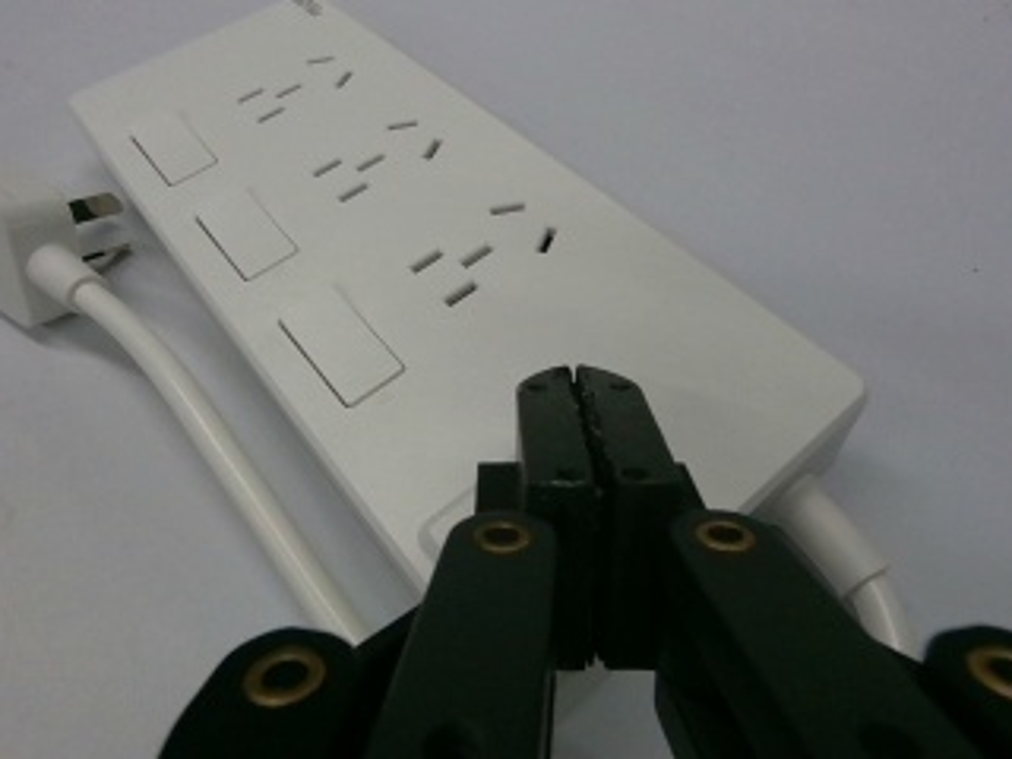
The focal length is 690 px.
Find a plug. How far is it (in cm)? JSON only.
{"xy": [4, 213], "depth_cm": 15.6}
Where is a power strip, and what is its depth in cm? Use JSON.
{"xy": [415, 267], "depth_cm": 15.0}
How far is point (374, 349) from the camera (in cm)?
13.8
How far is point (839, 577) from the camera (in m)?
0.12
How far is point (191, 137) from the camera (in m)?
0.18
